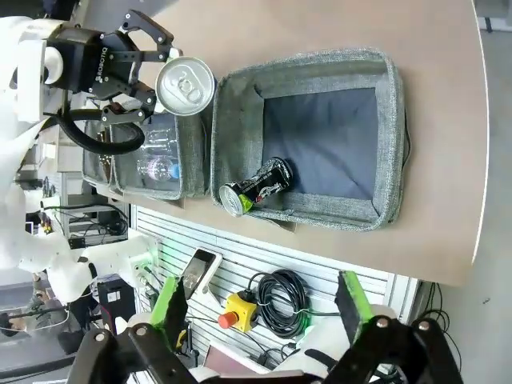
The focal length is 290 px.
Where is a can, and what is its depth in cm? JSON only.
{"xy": [273, 179], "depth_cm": 43.3}
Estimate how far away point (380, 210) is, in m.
0.364
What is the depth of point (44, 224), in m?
2.217
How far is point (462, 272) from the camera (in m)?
0.307
